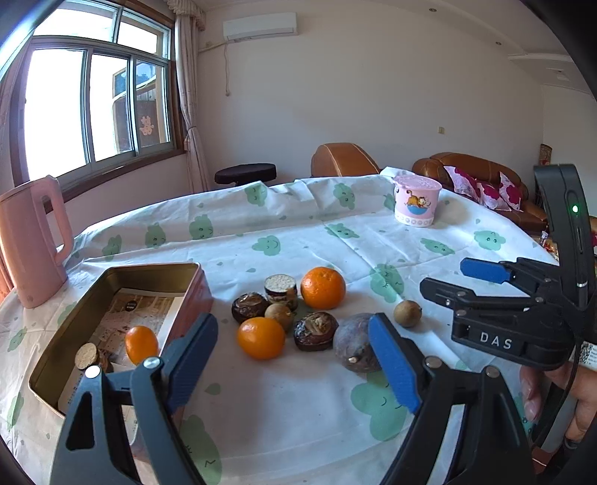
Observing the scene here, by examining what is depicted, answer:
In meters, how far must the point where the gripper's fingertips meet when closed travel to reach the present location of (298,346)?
0.066

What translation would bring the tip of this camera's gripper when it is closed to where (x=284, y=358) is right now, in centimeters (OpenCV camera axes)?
(-0.7, 5.2, 4.7)

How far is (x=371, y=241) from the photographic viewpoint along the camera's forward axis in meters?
0.349

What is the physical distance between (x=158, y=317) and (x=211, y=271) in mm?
98

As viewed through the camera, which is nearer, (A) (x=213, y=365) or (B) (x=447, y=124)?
(A) (x=213, y=365)

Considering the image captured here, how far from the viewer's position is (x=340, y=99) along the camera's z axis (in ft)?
6.490

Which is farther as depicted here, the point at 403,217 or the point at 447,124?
the point at 447,124

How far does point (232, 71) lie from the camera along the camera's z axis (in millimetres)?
1817

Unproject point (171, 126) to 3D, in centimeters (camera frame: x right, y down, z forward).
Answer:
(-118.2, -126.3, 174.4)

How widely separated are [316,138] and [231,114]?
0.974 meters

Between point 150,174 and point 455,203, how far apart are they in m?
1.917

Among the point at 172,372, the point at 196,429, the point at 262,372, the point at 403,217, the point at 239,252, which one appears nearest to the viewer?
the point at 172,372

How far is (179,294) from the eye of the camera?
25.0 cm

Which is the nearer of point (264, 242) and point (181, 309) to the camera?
point (181, 309)

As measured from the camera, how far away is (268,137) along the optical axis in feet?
7.268

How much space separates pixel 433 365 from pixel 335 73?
8.768ft

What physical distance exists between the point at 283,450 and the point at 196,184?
2.404m

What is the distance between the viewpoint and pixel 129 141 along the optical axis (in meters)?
1.294

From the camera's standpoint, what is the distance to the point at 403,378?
0.231ft

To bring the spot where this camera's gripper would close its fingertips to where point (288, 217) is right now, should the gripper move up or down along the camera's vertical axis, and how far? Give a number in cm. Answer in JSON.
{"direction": "up", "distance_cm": 10.3}

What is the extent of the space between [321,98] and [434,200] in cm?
224.7

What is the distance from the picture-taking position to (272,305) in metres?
0.206

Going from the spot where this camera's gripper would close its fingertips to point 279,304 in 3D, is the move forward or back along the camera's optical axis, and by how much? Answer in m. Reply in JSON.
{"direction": "forward", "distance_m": 0.076}

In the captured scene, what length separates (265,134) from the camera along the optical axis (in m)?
2.196

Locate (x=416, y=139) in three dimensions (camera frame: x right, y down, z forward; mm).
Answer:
(1460, -1359, 2132)

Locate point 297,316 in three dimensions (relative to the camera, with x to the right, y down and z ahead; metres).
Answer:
(0.006, 0.061, 0.222)

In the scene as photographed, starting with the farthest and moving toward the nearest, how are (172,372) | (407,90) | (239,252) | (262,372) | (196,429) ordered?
(407,90) > (239,252) > (262,372) > (196,429) > (172,372)
